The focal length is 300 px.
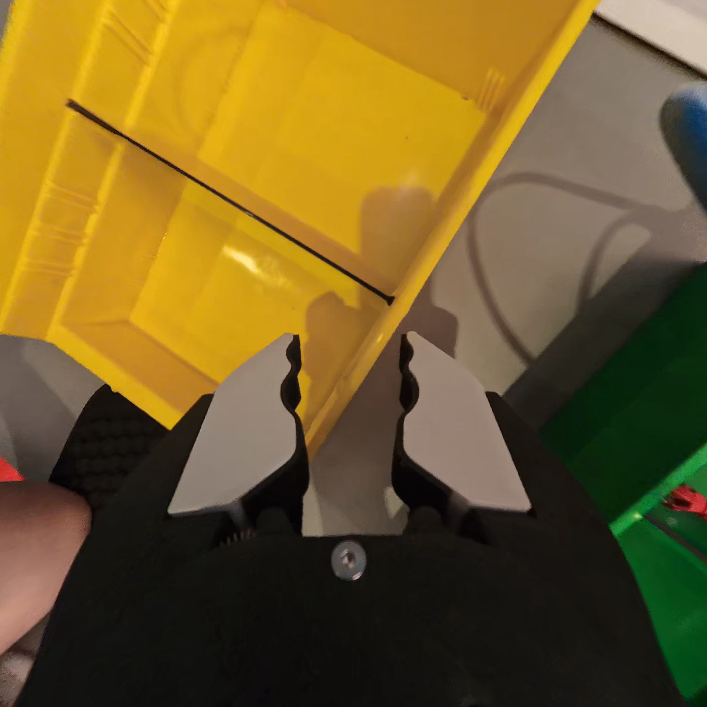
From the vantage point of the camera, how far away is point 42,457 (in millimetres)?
292

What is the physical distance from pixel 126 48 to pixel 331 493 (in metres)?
0.307

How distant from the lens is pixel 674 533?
18.1 cm

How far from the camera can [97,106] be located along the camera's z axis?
16.6 cm

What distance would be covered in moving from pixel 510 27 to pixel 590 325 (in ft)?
0.523

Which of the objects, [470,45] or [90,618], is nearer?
[90,618]

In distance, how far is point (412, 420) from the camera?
0.083 meters

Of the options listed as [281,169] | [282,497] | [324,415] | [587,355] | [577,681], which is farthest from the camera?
[281,169]

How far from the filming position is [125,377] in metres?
0.204

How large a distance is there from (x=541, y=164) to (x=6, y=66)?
278 mm

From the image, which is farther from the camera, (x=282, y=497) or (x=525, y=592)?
(x=282, y=497)

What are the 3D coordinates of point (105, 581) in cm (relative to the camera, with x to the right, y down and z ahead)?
(-4.3, 3.9, 5.1)

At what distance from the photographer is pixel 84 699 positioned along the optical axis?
3.7 centimetres

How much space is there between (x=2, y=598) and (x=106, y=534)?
28.1cm

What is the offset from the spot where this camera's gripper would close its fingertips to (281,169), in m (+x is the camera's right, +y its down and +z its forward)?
(-0.050, -0.125, 0.067)

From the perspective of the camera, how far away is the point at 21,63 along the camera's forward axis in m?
0.137

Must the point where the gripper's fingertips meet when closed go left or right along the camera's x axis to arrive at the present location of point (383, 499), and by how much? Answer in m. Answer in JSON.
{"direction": "right", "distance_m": 0.024}

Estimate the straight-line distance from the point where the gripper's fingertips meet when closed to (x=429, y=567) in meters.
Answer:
0.106

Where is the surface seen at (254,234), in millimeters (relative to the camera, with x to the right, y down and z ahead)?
(-74, -89, 221)

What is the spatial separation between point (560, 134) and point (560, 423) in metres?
0.174

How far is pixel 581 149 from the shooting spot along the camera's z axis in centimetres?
17.7

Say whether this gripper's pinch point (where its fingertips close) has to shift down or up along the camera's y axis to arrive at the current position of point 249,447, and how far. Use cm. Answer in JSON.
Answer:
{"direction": "down", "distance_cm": 3.1}

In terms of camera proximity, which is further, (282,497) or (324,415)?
(324,415)

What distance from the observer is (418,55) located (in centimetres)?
17.5

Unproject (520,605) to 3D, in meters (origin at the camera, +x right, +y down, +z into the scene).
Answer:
(0.025, 0.038, 0.045)

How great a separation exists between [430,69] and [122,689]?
26.9cm

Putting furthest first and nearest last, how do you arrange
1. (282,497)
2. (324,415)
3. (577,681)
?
1. (324,415)
2. (282,497)
3. (577,681)
